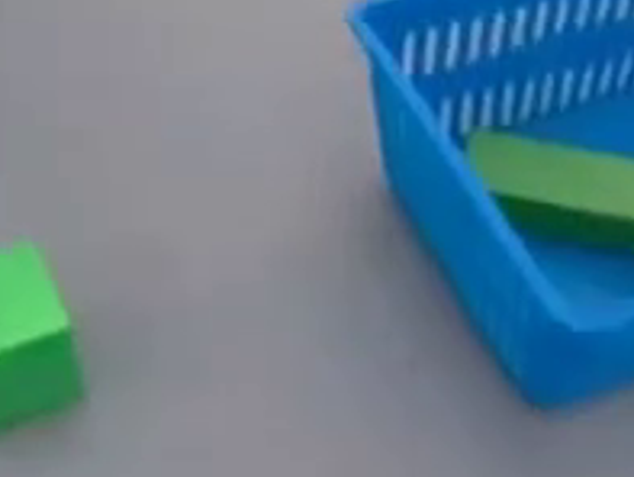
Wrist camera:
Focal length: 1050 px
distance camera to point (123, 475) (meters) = 0.240
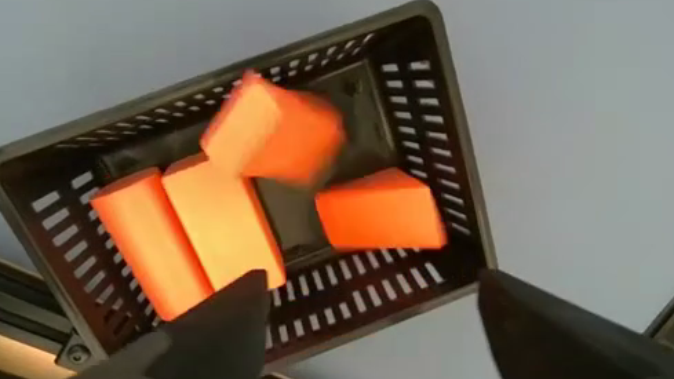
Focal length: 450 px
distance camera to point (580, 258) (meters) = 0.261
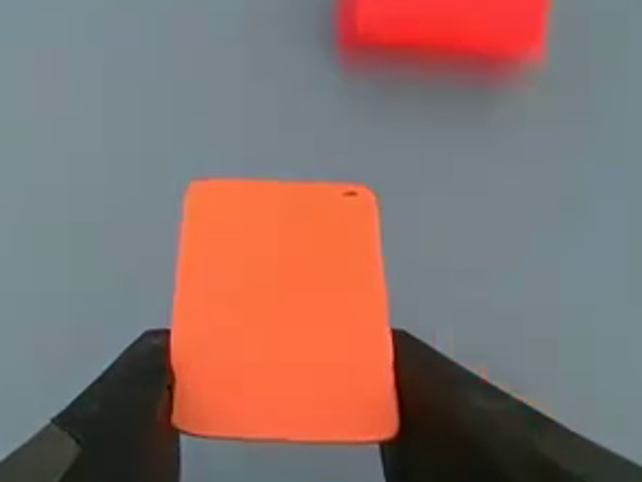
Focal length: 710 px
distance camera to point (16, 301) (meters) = 0.223
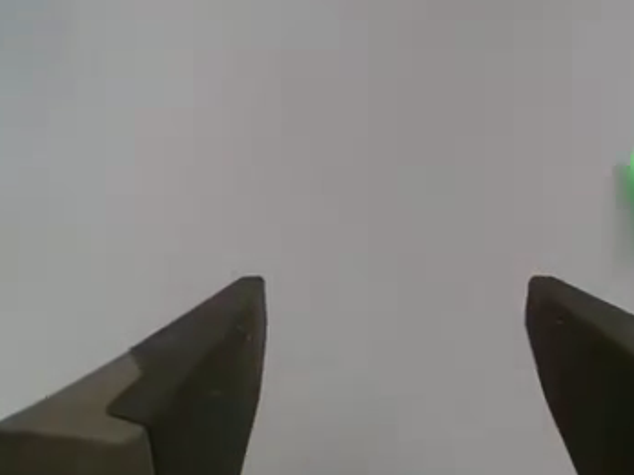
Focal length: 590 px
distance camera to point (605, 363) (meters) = 0.078
